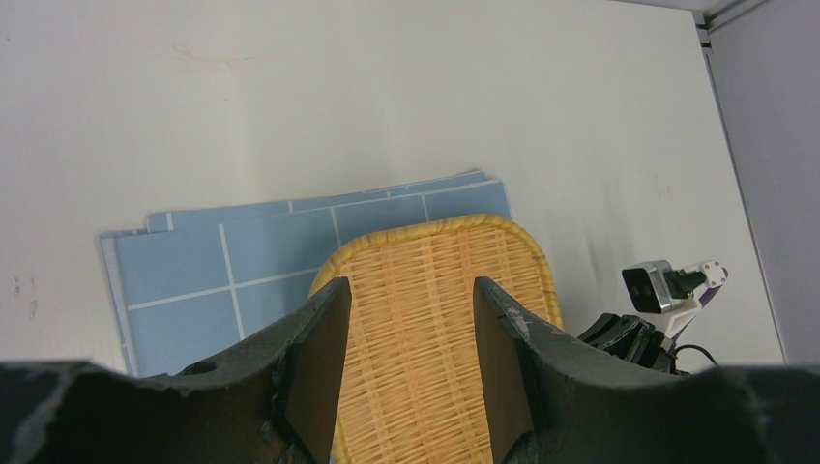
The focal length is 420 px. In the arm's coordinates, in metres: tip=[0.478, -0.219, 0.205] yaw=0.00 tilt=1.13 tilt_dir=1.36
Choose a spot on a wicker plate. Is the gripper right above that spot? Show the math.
Wicker plate: at (411, 420)
Where the gripper would land: (315, 305)
Error right in the image ≈ 0.076 m
Error up in the image ≈ -0.088 m
Image right, in the arm's axes = (cos(yaw), sin(yaw)) = (cos(0.00), sin(0.00)) = (1.000, 0.000)
Image up, in the arm's axes = (-sin(yaw), cos(yaw)) = (0.000, 1.000)
Move = error right × image right + error up × image up = 0.076 × (1.000, 0.000) + (-0.088) × (0.000, 1.000) = (0.076, -0.088) m
New position = tip + move = (0.478, -0.219) + (0.076, -0.088) = (0.554, -0.307) m
Distance to move = √(0.076² + (-0.088)²) = 0.116 m
Lined up (within 0.02 m)? 0.116 ≥ 0.02, so no
